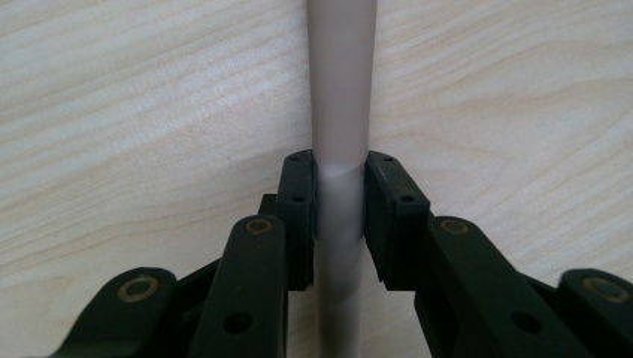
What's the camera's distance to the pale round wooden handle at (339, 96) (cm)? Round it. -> ~8 cm.
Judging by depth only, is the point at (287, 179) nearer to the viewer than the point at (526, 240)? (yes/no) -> Yes.
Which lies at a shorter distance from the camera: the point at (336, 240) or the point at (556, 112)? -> The point at (336, 240).
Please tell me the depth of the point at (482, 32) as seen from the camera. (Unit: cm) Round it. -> ~11 cm.
